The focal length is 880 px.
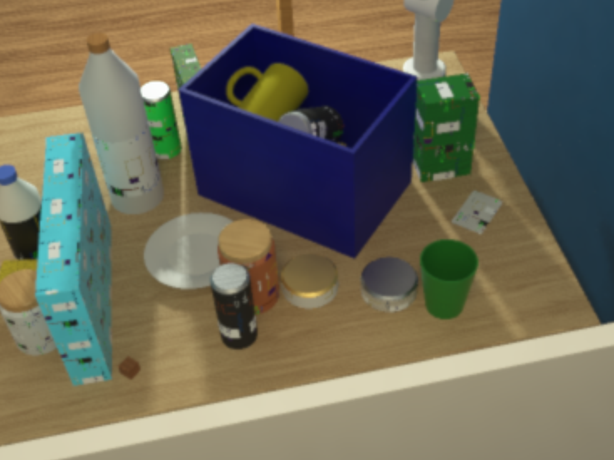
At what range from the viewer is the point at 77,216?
1.176 m

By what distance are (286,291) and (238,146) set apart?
233 mm

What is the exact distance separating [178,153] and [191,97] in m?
0.243

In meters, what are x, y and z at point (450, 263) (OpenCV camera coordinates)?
(0.211, 0.049, 1.274)

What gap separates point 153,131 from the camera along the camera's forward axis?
4.902ft

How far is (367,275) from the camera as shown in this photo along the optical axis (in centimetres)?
129.4

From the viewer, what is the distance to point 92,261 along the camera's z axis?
1.217 m

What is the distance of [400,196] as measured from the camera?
1.453 metres

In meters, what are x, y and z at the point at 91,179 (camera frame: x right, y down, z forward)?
(-0.317, -0.074, 1.306)

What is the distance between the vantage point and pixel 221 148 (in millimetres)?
1356

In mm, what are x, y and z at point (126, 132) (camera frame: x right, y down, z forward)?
(-272, -146, 1333)

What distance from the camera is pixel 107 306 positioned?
4.224ft

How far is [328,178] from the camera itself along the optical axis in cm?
126.7

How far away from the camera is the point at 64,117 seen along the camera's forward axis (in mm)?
1635
